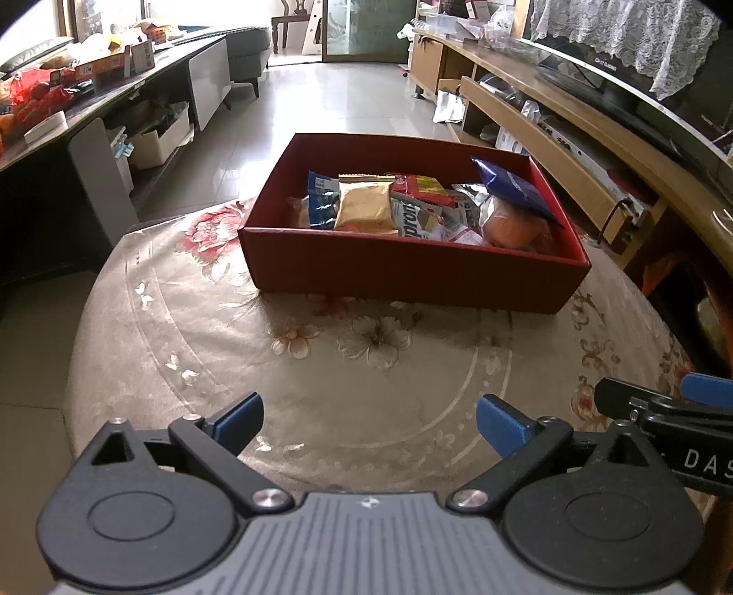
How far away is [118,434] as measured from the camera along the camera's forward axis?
7.2 cm

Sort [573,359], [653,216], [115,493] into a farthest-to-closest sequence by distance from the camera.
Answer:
[653,216]
[573,359]
[115,493]

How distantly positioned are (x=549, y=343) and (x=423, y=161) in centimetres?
22.9

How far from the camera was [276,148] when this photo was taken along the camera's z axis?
0.987 m

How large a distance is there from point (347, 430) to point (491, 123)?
3.119 ft

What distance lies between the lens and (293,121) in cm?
114.8

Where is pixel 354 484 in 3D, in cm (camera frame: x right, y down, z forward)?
(-0.9, 10.4, 19.7)

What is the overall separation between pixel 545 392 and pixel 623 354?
11.0 cm

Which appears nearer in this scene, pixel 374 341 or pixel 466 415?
pixel 466 415

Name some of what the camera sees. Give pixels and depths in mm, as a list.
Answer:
- round counter (320, 366): 243 mm
- blue-and-white packet (320, 198): 279 mm
- dark blue pouch (515, 190): 247 mm
- red packet (419, 185): 305 mm
- red box (412, 274): 251 mm
- gold packet (363, 206): 259 mm

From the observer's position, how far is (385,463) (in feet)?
0.676

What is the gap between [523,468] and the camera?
0.226ft

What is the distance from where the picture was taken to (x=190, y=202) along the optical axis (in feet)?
2.598

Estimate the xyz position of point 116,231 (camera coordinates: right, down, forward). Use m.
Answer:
(-0.443, -0.154, 0.461)

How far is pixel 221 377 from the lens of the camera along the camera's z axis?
0.232 meters

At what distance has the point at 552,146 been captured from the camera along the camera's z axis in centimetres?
46.9

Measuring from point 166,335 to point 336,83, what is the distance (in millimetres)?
1843

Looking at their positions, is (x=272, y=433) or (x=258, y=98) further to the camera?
(x=258, y=98)
